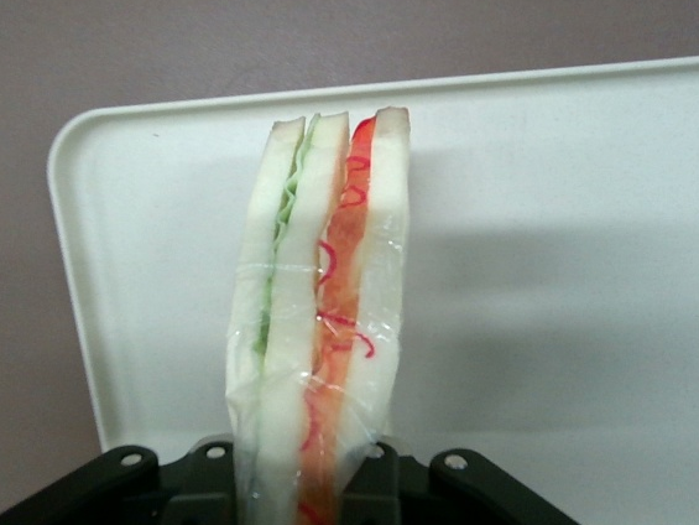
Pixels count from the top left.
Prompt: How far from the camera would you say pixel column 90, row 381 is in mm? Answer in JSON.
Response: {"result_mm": 269}

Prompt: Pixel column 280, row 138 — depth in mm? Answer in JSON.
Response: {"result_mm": 164}

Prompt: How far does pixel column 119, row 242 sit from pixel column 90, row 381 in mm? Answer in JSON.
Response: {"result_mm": 82}

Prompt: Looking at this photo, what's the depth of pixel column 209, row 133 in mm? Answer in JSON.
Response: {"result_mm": 239}

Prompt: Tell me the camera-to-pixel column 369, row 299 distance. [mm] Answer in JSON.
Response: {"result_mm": 126}

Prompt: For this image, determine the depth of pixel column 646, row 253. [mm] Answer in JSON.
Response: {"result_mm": 233}

